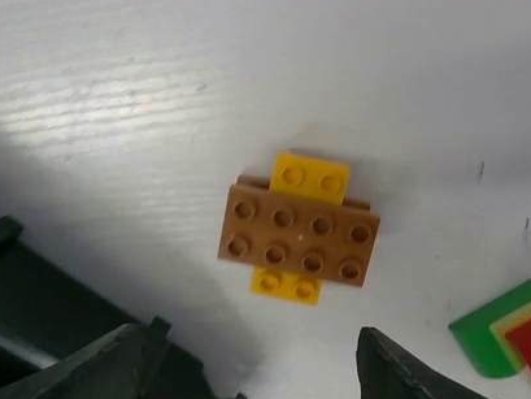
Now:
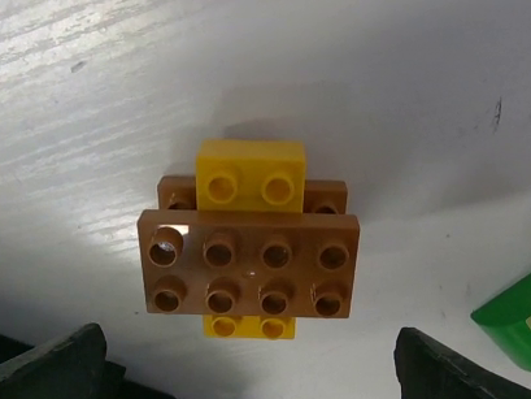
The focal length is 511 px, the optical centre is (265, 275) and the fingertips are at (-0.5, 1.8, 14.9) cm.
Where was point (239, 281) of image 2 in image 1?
[291, 242]
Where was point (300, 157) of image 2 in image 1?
[346, 168]
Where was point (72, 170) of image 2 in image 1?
[174, 159]
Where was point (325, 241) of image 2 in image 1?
[355, 222]
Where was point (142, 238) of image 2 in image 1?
[231, 198]
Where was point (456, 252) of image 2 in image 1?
[442, 272]
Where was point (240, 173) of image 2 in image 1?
[305, 169]
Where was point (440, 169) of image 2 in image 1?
[437, 205]
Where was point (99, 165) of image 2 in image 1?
[196, 157]
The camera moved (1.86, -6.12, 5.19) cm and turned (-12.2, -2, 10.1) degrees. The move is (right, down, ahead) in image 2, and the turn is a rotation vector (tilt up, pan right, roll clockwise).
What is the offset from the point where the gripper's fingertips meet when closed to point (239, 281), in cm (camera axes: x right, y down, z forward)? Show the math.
In image 1: (291, 242)
Lens distortion: small
With the camera's turn undone = (291, 242) rotated by (12.2, 2, -10.1) degrees = (294, 124)
Disparity in y = 124 - 281 = -157 px
Pixels from centre = 124 - 275 = -151 px
Depth = (focal length * move down - pixels from centre * move ahead) / disparity = (511 * (-6.12) - (-151) * 5.19) / (-157) = (-3127.32 - (-783.69)) / (-157) = -2343.63 / (-157) = 14.9 cm
Right of the camera = (x - centre x) * depth / focal length = (239 - 265) * 14.9 / 511 = -0.8 cm
Down from the camera = (y - centre y) * depth / focal length = (281 - 275) * 14.9 / 511 = 0.2 cm
Offset = (right, down, depth) - fingertips = (-0.8, 0.2, 14.9) - (-0.5, 1.8, 14.9) = (-0.3, -1.6, 0.0) cm
Between the fingers? maybe
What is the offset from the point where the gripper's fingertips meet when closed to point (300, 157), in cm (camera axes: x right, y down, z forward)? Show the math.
In image 1: (346, 168)
Lens distortion: small
With the camera's turn undone = (346, 168) rotated by (12.2, 2, -10.1) degrees = (339, 31)
Disparity in y = 31 - 157 = -126 px
Pixels from centre = 31 - 275 = -244 px
Depth = (focal length * move down - pixels from centre * move ahead) / disparity = (511 * (-6.12) - (-244) * 5.19) / (-126) = (-3127.32 - (-1266.36)) / (-126) = -1860.96 / (-126) = 14.8 cm
Right of the camera = (x - centre x) * depth / focal length = (300 - 265) * 14.8 / 511 = 1.0 cm
Down from the camera = (y - centre y) * depth / focal length = (157 - 275) * 14.8 / 511 = -3.4 cm
Offset = (right, down, depth) - fingertips = (1.0, -3.4, 14.8) - (-0.5, 1.8, 14.9) = (1.5, -5.2, -0.1) cm
Between the fingers? no
